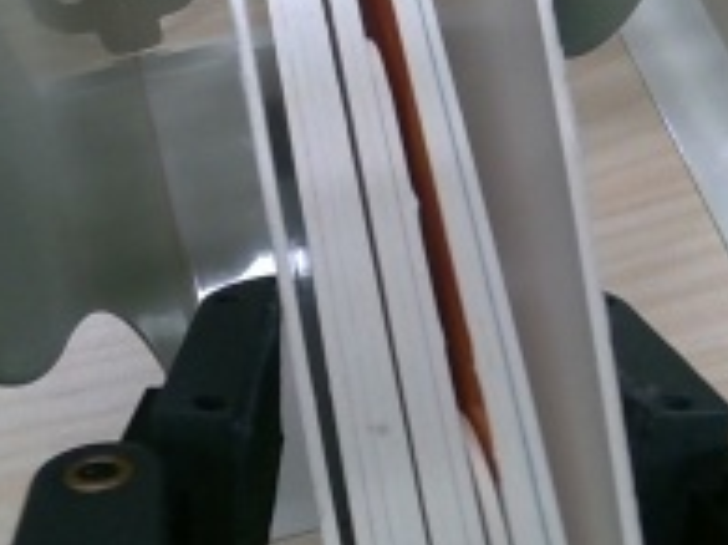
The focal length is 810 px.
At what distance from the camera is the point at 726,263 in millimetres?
207

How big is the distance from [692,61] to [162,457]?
20.7 cm

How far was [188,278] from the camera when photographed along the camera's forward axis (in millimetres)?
201

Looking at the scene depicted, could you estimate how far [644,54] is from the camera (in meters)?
0.233

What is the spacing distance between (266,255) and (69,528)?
0.144m

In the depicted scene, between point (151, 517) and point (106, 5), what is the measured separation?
17.5 centimetres

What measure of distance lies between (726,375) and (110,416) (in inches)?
5.77

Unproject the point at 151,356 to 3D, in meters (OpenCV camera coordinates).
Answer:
(-0.051, 0.020, 0.194)

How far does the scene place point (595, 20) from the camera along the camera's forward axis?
0.105 m

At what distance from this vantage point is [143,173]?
20.8 centimetres

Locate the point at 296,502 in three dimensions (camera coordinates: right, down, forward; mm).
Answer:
(-15, 52, 180)

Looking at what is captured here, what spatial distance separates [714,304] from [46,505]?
178 millimetres

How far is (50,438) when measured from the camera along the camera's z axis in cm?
18.5

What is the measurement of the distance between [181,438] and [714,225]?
0.177 meters

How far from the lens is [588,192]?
0.704 feet

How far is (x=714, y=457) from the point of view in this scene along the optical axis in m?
0.078

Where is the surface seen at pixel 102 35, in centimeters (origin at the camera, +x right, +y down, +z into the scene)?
(-6.9, -6.3, 21.5)

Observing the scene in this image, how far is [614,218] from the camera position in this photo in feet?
0.695
